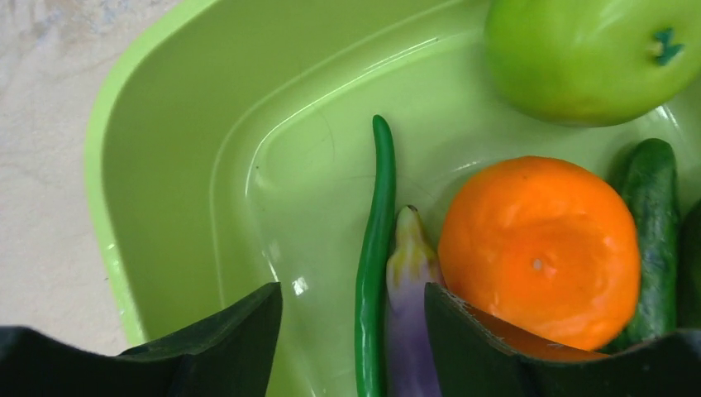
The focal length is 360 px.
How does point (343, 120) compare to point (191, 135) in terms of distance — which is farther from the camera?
point (343, 120)

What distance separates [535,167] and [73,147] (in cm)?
26.5

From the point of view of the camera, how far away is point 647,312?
15.0cm

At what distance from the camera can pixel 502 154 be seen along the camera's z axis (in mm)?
187

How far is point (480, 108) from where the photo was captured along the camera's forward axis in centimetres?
18.7

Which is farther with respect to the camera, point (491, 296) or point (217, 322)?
point (491, 296)

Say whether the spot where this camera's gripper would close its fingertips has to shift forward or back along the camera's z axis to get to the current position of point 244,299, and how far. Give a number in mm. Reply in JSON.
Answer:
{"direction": "back", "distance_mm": 29}

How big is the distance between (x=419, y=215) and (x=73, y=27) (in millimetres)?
246

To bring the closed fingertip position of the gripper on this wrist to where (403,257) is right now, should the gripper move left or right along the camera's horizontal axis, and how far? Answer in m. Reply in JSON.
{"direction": "right", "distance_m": 0.025}

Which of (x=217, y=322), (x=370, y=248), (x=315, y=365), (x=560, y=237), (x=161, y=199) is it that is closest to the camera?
(x=217, y=322)

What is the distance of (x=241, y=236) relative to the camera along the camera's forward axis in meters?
0.201

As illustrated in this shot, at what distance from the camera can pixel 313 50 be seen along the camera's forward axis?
174 millimetres

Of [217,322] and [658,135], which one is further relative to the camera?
[658,135]

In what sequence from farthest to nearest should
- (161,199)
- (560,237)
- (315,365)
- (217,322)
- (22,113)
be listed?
1. (22,113)
2. (315,365)
3. (161,199)
4. (560,237)
5. (217,322)

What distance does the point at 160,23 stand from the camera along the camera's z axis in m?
0.132

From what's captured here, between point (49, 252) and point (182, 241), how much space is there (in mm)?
133

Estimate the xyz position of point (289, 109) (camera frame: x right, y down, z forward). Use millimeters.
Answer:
(-37, -52, 199)

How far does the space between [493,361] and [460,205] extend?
8.5cm

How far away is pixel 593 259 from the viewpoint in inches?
5.13

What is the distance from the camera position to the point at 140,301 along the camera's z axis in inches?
5.31

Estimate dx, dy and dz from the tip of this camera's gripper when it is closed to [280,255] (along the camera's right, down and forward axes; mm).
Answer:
(-41, -6, 58)

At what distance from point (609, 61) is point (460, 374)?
0.112m

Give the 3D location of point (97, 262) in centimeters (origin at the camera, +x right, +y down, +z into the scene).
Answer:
(-16.3, 3.7, 22.3)

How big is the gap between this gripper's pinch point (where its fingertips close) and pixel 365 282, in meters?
0.032

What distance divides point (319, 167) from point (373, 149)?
3.1cm

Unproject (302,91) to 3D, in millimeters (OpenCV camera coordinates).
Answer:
(-30, -61, 195)

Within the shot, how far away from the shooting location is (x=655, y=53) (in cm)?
11.6
